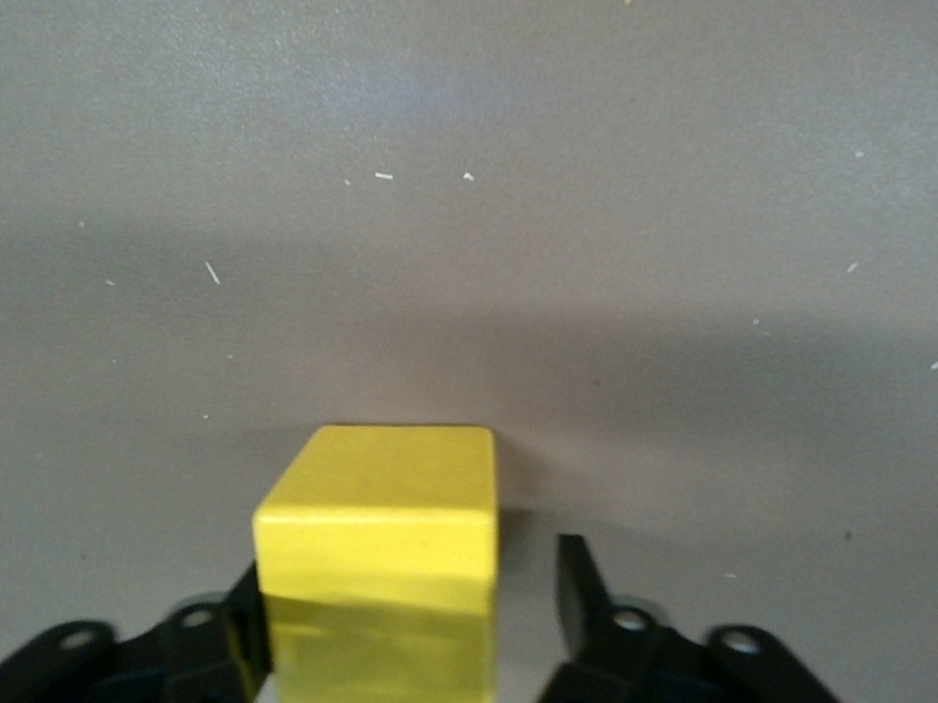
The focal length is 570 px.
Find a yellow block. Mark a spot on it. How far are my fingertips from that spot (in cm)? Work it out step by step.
Where the fingertips would meet: at (435, 560), depth ≈ 16.4 cm
Yellow block: at (375, 530), depth ≈ 11.8 cm
Ahead = object depth - fingertip depth = 11.8 - 16.4 = -4.6 cm
Right of the fingertips ≈ -0.9 cm
Down from the fingertips ≈ -2.3 cm
Straight-line distance = sqrt(ahead^2 + right^2 + down^2) = sqrt((-4.6)^2 + (-0.9)^2 + (-2.3)^2) = 5.2 cm
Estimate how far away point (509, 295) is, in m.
0.15
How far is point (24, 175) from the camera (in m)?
0.15
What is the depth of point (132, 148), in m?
0.15
